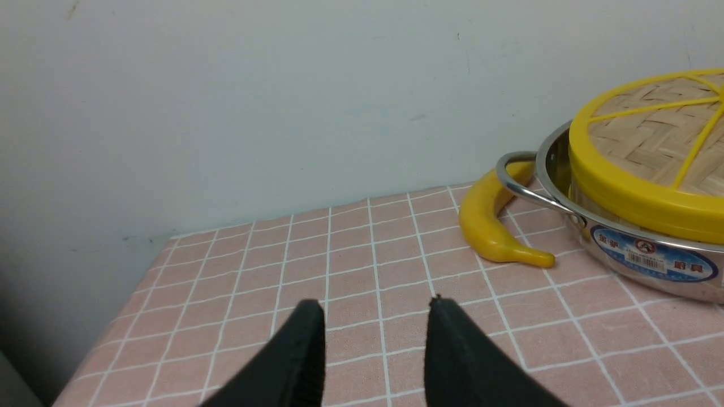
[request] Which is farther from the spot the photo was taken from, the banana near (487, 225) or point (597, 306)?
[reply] The banana near (487, 225)
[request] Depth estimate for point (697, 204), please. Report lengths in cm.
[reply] Roughly 31.8 cm
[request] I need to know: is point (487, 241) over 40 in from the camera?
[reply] No
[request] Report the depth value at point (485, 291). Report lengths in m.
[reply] Roughly 0.418 m
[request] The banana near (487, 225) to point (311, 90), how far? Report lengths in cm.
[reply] Roughly 23.2 cm
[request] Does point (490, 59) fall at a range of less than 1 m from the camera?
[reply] Yes
